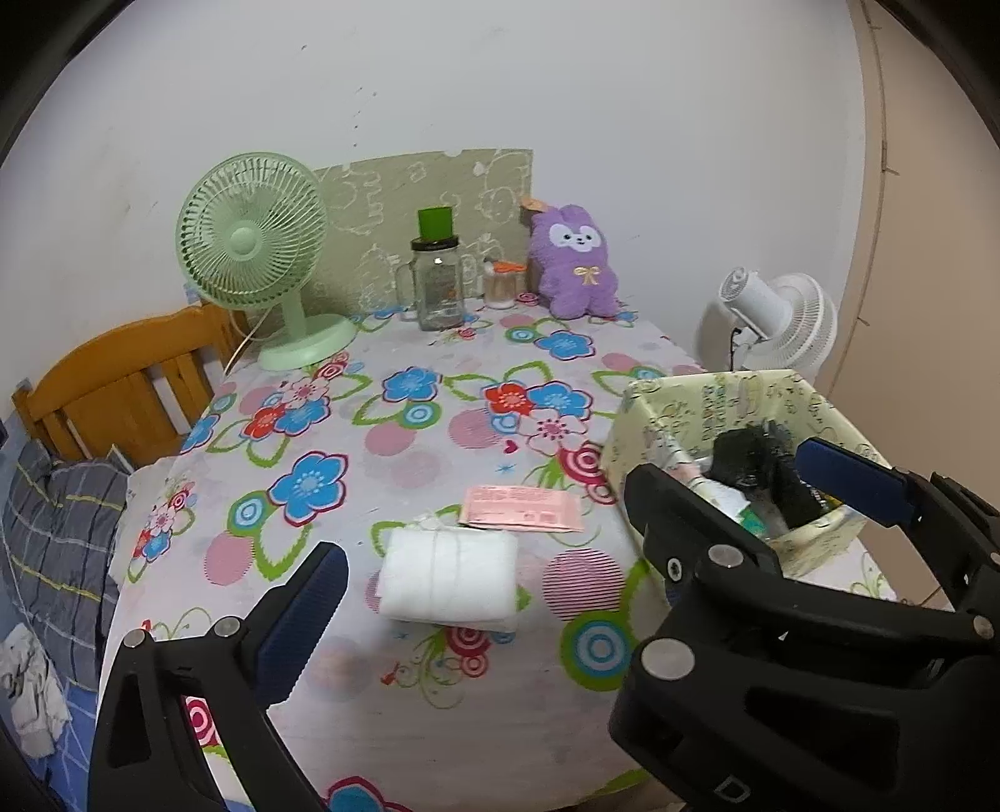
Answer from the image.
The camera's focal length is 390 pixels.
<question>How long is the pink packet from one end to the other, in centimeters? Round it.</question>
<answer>Approx. 9 centimeters.</answer>
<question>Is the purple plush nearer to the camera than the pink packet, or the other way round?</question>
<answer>The pink packet.</answer>
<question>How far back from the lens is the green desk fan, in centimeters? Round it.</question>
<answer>Approx. 33 centimeters.</answer>
